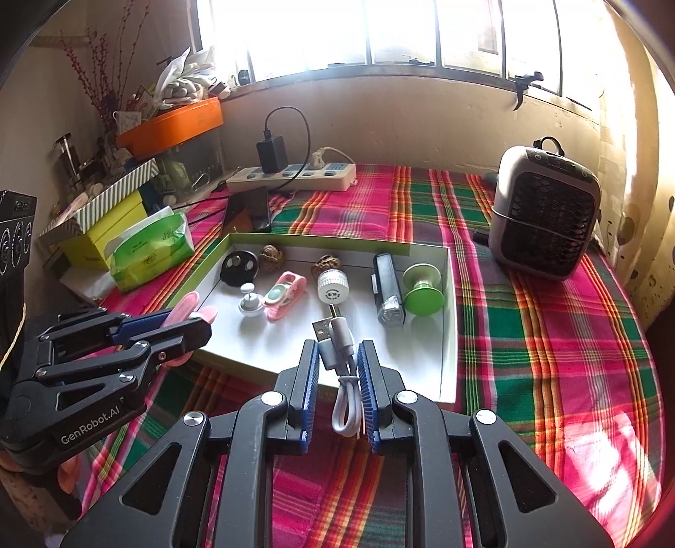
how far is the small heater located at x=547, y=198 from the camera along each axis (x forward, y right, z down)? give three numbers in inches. [6.7, 7.7, -3.1]
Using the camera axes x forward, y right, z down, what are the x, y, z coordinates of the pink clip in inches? [9.0, -1.6, 0.2]
